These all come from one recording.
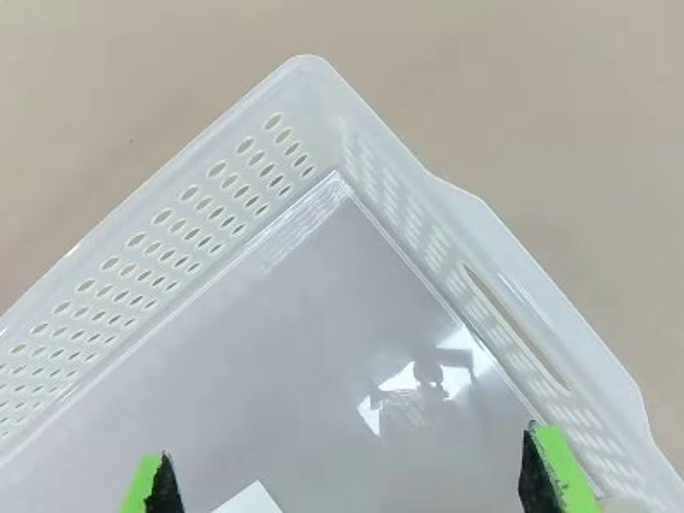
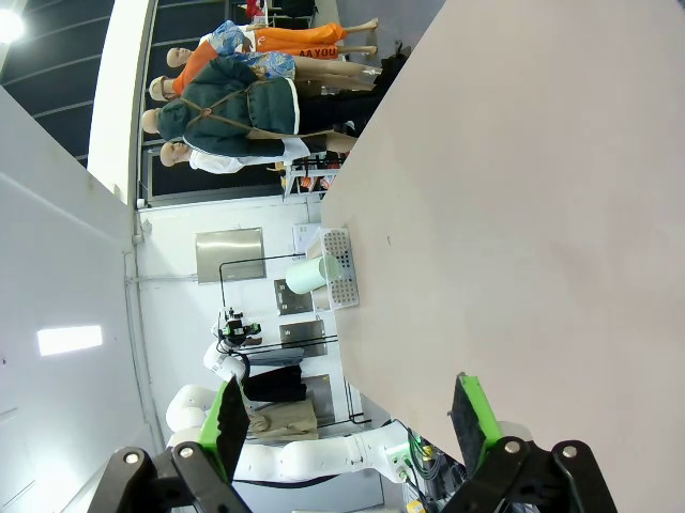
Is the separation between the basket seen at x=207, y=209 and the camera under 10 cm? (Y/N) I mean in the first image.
N
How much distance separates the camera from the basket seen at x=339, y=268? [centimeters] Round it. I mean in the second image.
Its depth is about 91 cm.
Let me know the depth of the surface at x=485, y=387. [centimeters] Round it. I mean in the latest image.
Depth: 43 cm.
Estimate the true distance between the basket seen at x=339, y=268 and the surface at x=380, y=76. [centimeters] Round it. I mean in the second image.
roughly 188 cm
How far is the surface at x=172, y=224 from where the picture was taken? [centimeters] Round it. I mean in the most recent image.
405 cm, roughly.
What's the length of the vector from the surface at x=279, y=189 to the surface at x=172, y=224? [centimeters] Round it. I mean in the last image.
They're about 129 cm apart.
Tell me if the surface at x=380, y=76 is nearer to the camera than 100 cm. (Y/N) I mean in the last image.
N
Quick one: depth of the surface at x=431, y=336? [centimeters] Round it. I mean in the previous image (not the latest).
That's 24 cm.
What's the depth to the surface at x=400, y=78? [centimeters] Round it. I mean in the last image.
Somewhere near 55 cm.
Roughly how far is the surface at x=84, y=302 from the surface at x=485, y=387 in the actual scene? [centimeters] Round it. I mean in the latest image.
~308 cm
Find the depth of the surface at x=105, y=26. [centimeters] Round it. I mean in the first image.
It's roughly 28 cm from the lens.
